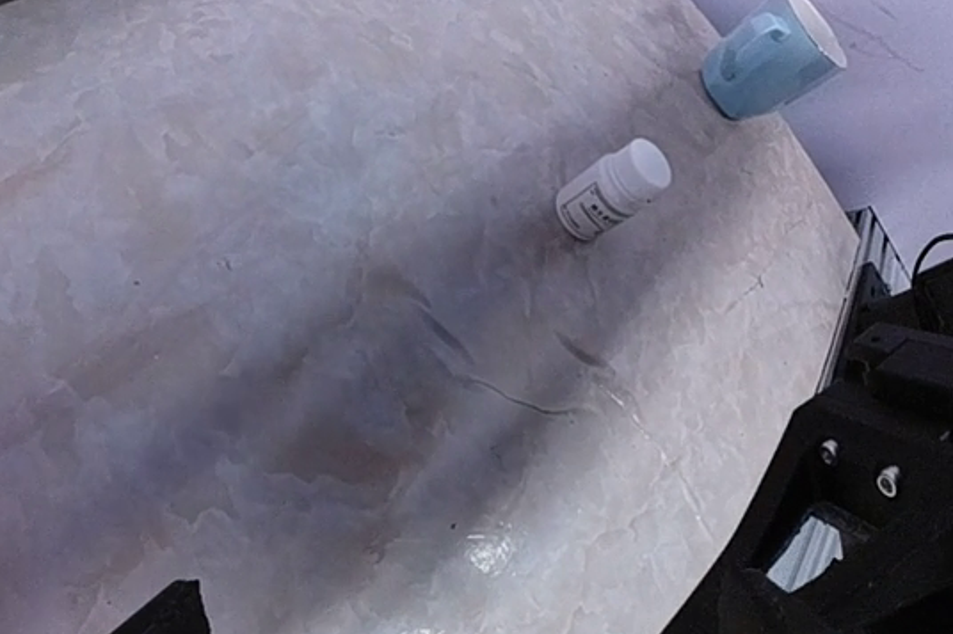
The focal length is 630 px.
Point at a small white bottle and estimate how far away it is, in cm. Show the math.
Location: (630, 176)
Endpoints: (593, 163), (631, 213)
Size in the image = √((631 - 593)² + (213 - 163)²) = 63 px
Physical size ≈ 3.2 cm
Depth = focal length × physical size / size in the image = 630 × 3.2 / 63 = 32.0 cm
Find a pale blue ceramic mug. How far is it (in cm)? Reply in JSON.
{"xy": [781, 52], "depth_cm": 40.5}
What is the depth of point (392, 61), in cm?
31.6
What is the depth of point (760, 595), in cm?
8.0
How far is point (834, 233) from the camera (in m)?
0.536
